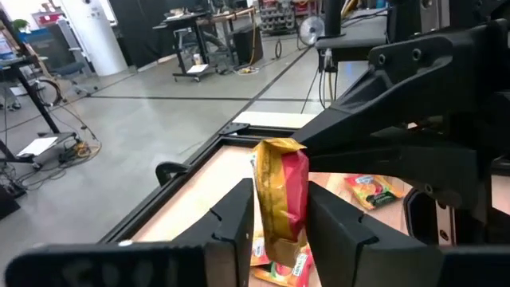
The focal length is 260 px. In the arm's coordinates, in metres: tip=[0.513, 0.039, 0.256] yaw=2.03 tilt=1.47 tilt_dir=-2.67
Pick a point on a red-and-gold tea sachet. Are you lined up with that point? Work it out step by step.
Red-and-gold tea sachet: pixel (280, 179)
Going straight down, the gripper lands at: (281, 190)
Gap right in the picture ≈ 0.000 m
Gap up in the picture ≈ -0.014 m (as if seen from straight overhead; perspective puts the point's pixel above the landing spot)
Picture right, in the arm's axes = (cos(yaw), sin(yaw)) = (cos(2.03), sin(2.03)) = (-0.443, 0.896)
Picture up, in the arm's axes = (-sin(yaw), cos(yaw)) = (-0.896, -0.443)
Move = gap right × picture right + gap up × picture up = 0.000 × (-0.443, 0.896) + (-0.014) × (-0.896, -0.443) = (0.013, 0.006) m
Goal = tip + move = (0.513, 0.039) + (0.013, 0.006) = (0.526, 0.045) m
Length of the move = √(0.013² + 0.006²) = 0.014 m
Lined up (within 0.02 m)? 0.014 < 0.02, so yes
